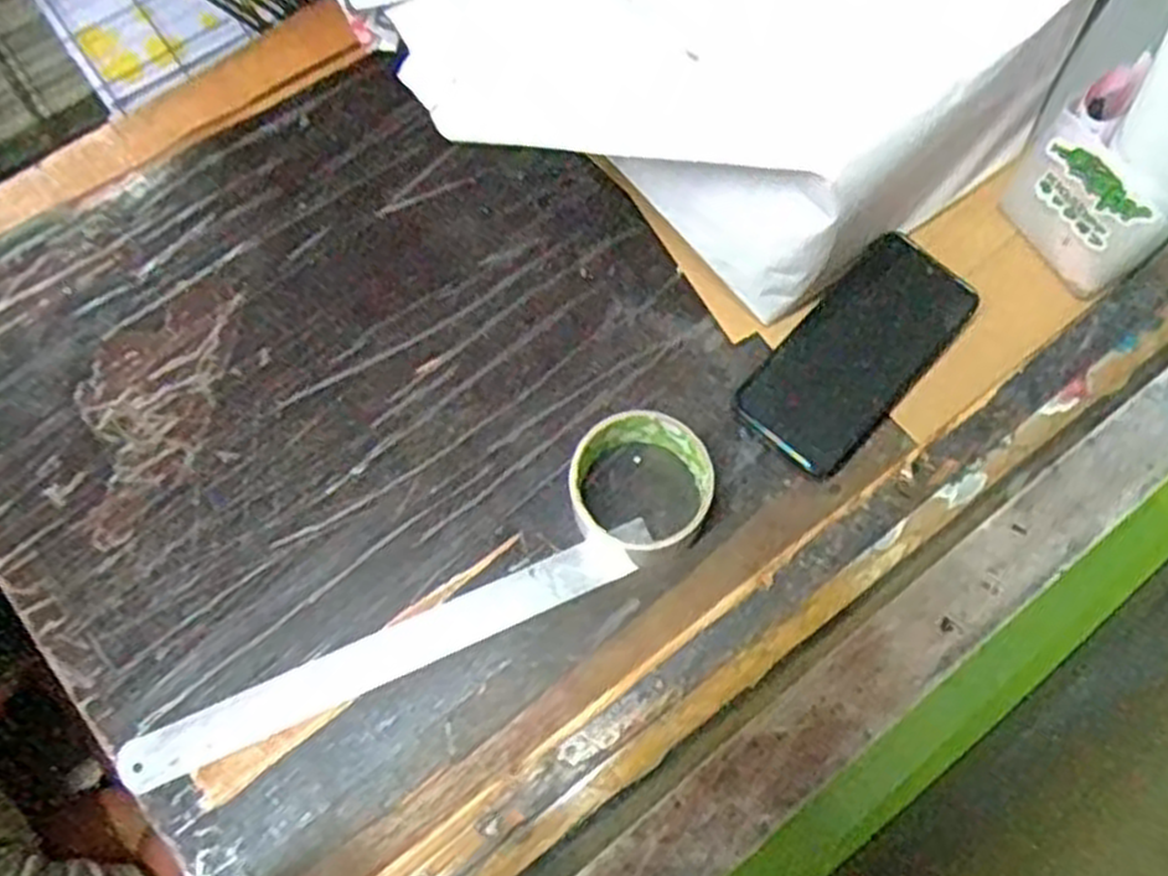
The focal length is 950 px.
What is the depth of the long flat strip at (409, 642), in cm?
55.9
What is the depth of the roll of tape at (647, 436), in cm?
56.2
